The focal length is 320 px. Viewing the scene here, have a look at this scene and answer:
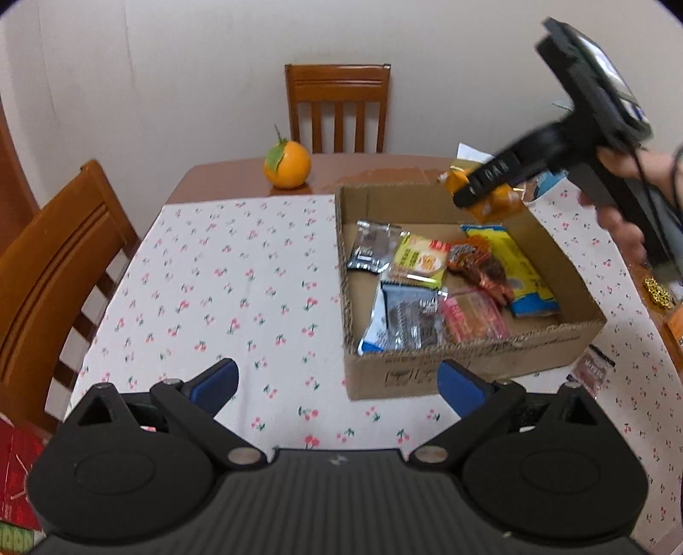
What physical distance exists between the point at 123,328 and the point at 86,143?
142.0 centimetres

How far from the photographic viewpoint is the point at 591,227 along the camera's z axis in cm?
42.0

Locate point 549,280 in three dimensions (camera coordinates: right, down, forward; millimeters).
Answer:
(251, -8, 317)

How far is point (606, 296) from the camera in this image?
34.7cm

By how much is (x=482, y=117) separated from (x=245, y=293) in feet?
4.257

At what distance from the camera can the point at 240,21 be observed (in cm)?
81.9

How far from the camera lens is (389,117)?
1.149 meters

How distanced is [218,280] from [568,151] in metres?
0.367

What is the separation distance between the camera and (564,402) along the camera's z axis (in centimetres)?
6.9

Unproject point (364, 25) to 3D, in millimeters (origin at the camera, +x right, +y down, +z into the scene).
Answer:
(97, -958, 869)

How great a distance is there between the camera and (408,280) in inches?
12.18

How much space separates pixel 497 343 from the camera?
8.46 inches

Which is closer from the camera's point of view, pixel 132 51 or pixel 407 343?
pixel 407 343

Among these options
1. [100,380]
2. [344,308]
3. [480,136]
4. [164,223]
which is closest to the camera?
[344,308]

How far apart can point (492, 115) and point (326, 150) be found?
749 millimetres

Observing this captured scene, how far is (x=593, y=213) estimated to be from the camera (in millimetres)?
416

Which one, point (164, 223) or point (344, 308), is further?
point (164, 223)

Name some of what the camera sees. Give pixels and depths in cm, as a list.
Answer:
- open cardboard box (409, 373): 23.1 cm
- cherry-print cloth (222, 290): 35.3 cm
- yellow-and-blue pack (512, 269): 33.4 cm
